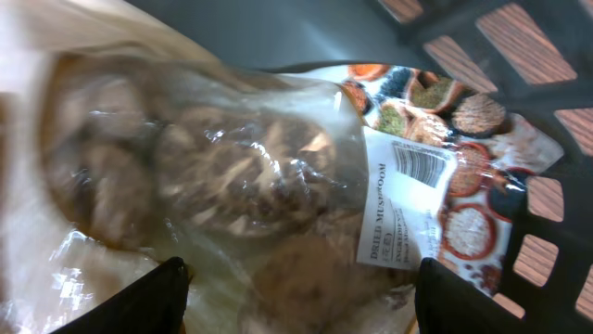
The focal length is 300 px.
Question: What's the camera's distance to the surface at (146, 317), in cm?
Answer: ~7.1 cm

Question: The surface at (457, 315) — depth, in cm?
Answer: ~6.6 cm

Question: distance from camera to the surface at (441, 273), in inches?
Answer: ~3.1 in

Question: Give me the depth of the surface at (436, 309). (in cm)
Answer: ~7.2 cm

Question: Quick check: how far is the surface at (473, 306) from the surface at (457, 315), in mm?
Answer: ~4 mm

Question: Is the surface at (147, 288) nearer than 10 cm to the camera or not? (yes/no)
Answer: yes

